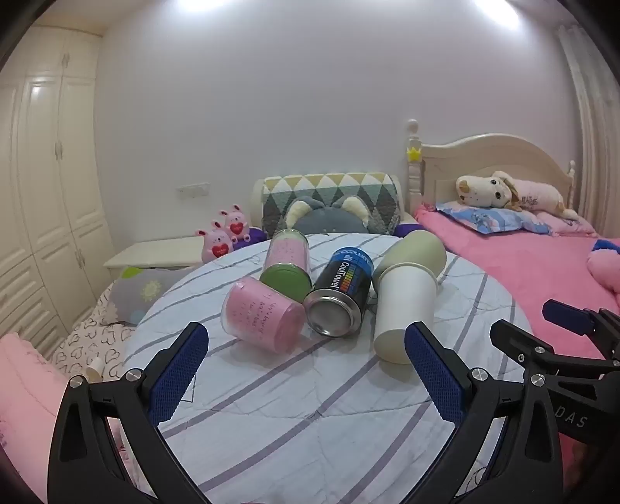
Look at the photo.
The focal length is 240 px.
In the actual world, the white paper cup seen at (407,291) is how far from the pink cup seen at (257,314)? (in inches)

5.8 in

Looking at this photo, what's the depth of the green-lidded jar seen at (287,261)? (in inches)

11.7 in

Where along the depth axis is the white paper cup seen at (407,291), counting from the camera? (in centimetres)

21.9 cm

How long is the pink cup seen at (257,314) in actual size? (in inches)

3.3 in

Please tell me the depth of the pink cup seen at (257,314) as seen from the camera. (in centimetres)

22.1 cm

